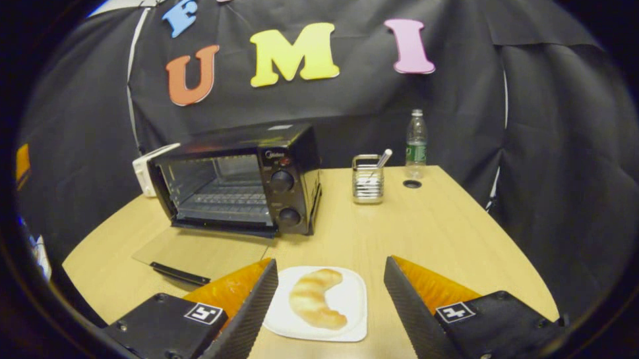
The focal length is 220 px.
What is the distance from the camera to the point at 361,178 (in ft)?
1.622

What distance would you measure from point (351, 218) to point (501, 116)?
2.796ft

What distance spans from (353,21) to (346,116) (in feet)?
1.583

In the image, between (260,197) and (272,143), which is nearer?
(272,143)

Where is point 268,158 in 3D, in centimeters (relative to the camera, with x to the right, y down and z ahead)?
(-7.6, -3.6, 31.1)

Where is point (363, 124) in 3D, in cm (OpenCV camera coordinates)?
(16.2, -23.4, 76.3)

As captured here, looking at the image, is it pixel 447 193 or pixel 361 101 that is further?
pixel 361 101

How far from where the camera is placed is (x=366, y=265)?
30.3 centimetres

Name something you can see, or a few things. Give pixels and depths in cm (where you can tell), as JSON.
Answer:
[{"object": "white square plate", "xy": [351, 310], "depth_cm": 21.5}, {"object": "water bottle", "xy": [415, 143]}, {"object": "wire cup holder", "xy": [367, 178]}, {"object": "golden croissant", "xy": [314, 297], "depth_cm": 23.6}, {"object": "black electric oven", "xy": [242, 178], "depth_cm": 55.4}, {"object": "wire rack", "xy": [225, 198]}]

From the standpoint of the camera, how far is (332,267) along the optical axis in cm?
30.5

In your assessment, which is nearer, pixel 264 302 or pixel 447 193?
pixel 264 302

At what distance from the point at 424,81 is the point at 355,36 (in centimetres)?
34.0

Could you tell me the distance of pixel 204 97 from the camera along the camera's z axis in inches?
30.15

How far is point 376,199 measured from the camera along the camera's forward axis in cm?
47.2

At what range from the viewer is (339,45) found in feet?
2.205

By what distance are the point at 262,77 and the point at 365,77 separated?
402 millimetres

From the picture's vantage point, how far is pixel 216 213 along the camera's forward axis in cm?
40.2

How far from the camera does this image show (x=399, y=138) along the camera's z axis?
0.761 m
